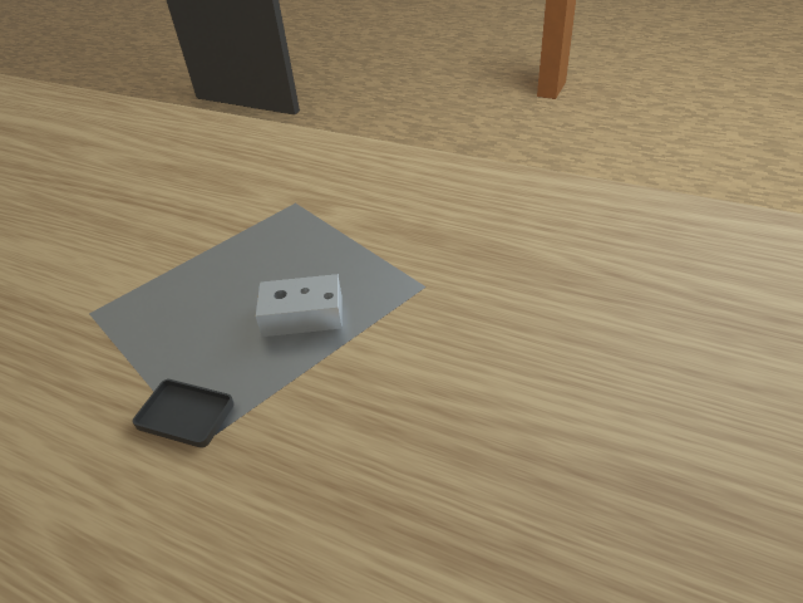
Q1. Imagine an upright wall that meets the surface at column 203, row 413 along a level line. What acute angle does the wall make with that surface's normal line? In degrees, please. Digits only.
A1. 0

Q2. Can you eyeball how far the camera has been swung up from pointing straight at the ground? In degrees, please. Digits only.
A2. 47

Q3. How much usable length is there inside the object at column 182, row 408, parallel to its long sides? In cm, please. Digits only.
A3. 8

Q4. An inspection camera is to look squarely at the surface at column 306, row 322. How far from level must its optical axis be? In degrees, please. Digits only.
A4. 0

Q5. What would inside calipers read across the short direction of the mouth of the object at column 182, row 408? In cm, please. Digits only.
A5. 6

